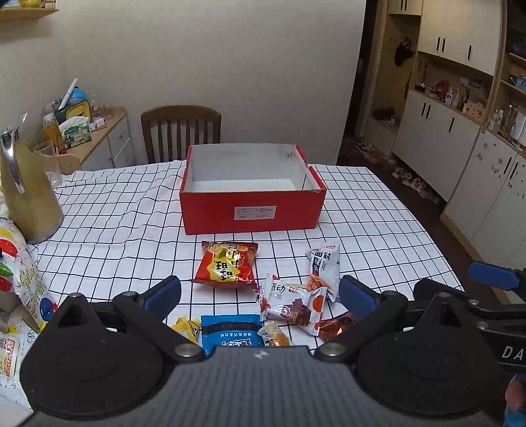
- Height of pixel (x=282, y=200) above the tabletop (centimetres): 8.4
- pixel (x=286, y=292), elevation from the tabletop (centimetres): 4.5
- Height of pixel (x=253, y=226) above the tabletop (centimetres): 1.6
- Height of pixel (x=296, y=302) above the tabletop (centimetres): 4.1
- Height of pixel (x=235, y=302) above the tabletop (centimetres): 0.0
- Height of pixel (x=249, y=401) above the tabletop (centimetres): 30.2
